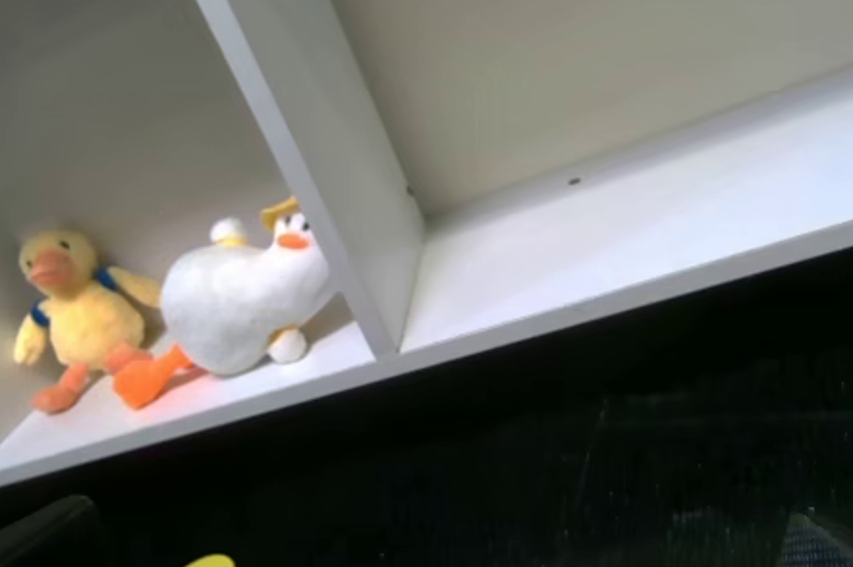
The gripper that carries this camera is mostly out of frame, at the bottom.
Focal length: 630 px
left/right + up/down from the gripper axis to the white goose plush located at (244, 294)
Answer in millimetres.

Left by 93 millimeters, down by 74 millimeters.

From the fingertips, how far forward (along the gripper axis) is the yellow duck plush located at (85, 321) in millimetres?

320 millimeters.

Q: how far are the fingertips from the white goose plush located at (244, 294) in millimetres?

267 millimeters.

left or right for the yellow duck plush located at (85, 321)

Left.

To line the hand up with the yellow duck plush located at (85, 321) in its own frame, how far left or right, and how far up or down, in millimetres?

Left by 234 millimeters, down by 136 millimeters.

